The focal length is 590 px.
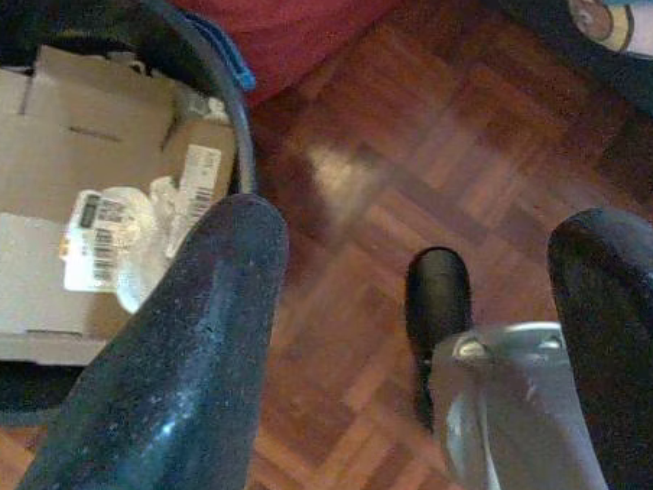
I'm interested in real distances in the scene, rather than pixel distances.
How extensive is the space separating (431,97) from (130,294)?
1.223ft

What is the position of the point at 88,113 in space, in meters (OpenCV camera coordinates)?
(-0.180, -0.101, 0.450)

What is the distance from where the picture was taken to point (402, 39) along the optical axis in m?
0.64

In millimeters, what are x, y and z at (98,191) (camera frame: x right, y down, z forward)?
(-181, -43, 477)

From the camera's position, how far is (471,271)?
62.5cm

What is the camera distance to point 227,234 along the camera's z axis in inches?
3.30

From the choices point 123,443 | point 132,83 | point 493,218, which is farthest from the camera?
point 493,218

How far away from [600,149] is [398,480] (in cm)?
41.9

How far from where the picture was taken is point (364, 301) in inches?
24.92

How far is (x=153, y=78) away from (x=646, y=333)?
44.8 cm

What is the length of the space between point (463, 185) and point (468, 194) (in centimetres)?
1.1

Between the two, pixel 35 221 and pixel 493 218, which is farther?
pixel 493 218

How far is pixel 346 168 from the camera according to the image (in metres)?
0.64

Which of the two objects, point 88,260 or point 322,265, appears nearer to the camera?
point 88,260

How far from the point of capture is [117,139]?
467mm

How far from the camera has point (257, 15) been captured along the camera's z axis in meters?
0.43

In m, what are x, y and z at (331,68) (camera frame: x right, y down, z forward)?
(0.006, -0.197, 0.639)

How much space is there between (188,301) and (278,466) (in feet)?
2.00

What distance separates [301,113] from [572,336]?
1.898 ft

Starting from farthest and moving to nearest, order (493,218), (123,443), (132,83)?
(493,218) → (132,83) → (123,443)

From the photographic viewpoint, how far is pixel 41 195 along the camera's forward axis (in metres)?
0.46

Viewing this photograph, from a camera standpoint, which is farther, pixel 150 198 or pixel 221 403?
pixel 150 198

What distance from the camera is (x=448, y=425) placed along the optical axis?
1.084ft
